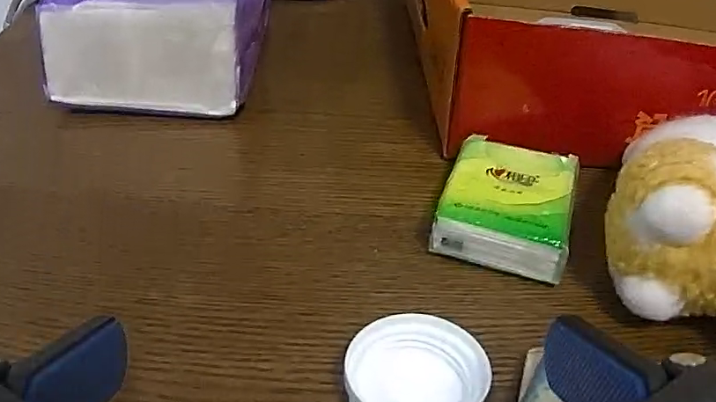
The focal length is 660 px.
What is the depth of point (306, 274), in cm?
23.2
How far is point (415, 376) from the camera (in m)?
0.17
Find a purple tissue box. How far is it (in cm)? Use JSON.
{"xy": [161, 36], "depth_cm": 29.2}
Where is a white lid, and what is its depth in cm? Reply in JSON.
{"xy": [418, 379], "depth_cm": 17.3}
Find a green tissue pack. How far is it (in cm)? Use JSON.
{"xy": [505, 216], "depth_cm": 23.1}
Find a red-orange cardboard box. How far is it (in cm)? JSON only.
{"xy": [694, 98], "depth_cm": 27.1}
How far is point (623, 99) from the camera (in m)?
0.27
